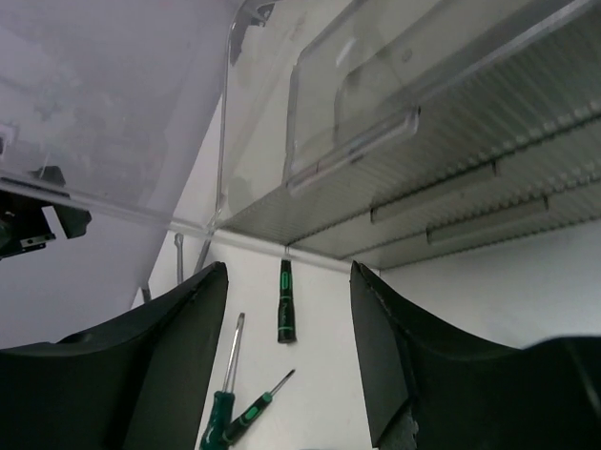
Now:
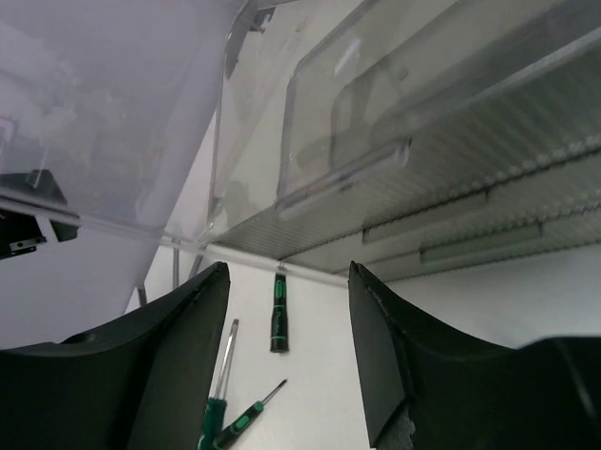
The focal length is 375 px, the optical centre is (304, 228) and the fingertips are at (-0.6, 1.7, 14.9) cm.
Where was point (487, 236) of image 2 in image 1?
[493, 213]
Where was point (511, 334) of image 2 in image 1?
[513, 324]
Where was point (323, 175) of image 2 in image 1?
[332, 149]
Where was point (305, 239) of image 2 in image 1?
[313, 222]
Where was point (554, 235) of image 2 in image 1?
[560, 210]
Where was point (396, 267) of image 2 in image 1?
[404, 249]
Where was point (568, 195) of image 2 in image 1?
[574, 165]
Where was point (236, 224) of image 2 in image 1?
[245, 207]
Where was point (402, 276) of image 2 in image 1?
[408, 261]
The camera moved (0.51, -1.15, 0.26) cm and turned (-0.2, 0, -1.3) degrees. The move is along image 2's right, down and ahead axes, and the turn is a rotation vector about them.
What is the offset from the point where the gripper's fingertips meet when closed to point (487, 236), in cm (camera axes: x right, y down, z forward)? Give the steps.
In image 1: (493, 213)
Lens distortion: small
Without the rotation = (493, 213) rotated by (0.2, 0, 1.3) degrees = (493, 216)
Shift in y = 216 - 236 = -20 px
Pixels from centre = 216 - 228 = -12 px
Depth = (focal length · move down - pixels from centre · move ahead) / shift = (375 · (-1.15) - (-12) · 0.26) / (-20) = (-431.25 - (-3.12)) / (-20) = -428.13 / (-20) = 21.4 cm
Right of the camera = (x - centre x) · depth / focal length = (487 - 304) · 21.4 / 375 = 10.4 cm
Down from the camera = (y - centre y) · depth / focal length = (236 - 228) · 21.4 / 375 = 0.5 cm
Offset = (right, down, depth) - fingertips = (10.4, 0.5, 21.4) - (-0.6, 1.7, 14.9) = (11.0, -1.2, 6.5) cm
Would the fingertips close on that exact spot? no
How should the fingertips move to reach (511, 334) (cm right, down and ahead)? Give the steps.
In image 1: (513, 324)
Lens distortion: small
Without the rotation = (513, 324) rotated by (0.2, 0, 1.3) degrees = (511, 327)
Shift in y = 327 - 334 = -7 px, too small to triangulate
Estimated depth ≈ 22.8 cm
Right of the camera ≈ 12.8 cm
Down from the camera ≈ 6.5 cm
Offset = (right, down, depth) - fingertips = (12.8, 6.5, 22.8) - (-0.6, 1.7, 14.9) = (13.4, 4.8, 7.9) cm
Would the fingertips close on that exact spot? no
